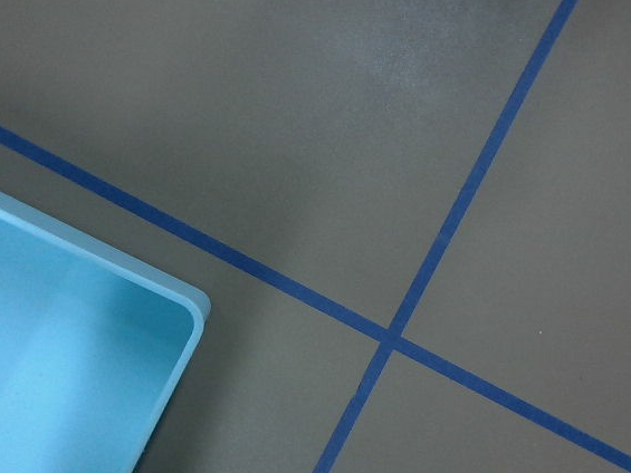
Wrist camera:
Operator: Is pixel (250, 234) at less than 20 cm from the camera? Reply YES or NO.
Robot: NO.
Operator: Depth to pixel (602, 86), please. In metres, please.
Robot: 0.363
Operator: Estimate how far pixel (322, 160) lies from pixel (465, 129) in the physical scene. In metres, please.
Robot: 0.103
